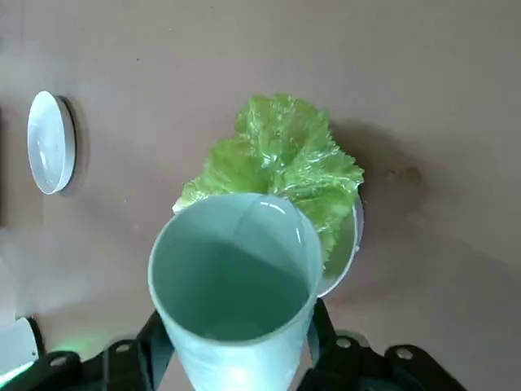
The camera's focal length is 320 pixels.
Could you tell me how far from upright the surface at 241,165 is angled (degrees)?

45

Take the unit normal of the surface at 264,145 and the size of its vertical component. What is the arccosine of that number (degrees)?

12

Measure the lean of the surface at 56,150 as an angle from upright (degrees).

88

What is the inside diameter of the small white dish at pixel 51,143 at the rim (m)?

0.17

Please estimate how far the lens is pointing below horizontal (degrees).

52

